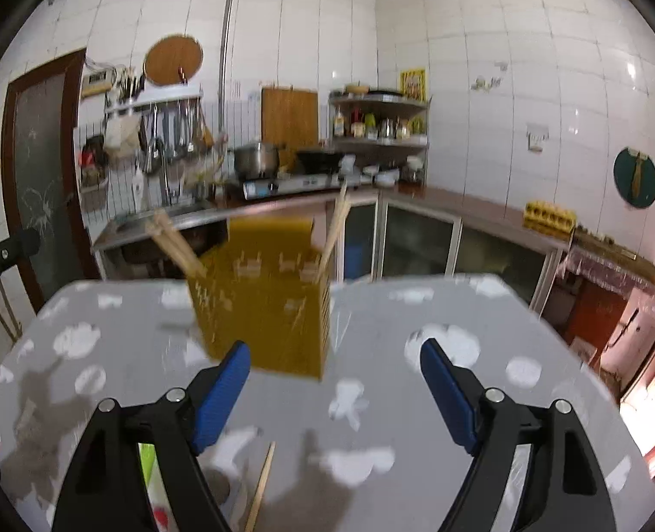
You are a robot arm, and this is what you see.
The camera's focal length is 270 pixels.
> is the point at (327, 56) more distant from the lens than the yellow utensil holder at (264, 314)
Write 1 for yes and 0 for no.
1
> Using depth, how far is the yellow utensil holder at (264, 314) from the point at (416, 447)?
20.7 cm
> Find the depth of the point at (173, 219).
94.8 cm
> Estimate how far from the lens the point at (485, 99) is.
124.8 cm
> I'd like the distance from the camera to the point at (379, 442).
21.3 cm
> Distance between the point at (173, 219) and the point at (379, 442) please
106.9 cm
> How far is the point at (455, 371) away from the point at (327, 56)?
220.3 cm
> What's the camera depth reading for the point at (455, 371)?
8.4 cm
